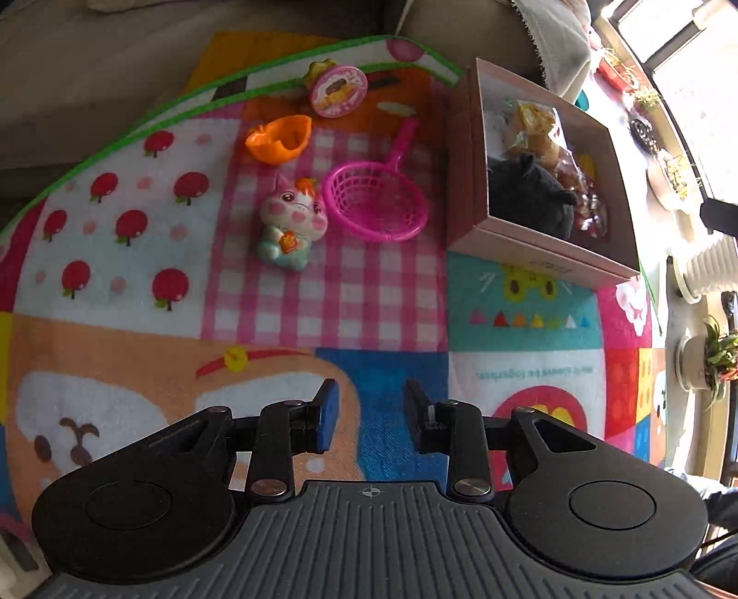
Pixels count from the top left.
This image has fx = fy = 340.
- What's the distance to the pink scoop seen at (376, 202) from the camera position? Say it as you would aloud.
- eleven inches
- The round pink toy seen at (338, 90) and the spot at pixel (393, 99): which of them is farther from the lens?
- the spot at pixel (393, 99)
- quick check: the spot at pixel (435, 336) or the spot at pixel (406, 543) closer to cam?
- the spot at pixel (406, 543)
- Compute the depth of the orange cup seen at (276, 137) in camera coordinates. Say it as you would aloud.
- ten inches
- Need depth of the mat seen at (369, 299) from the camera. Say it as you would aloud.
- eleven inches
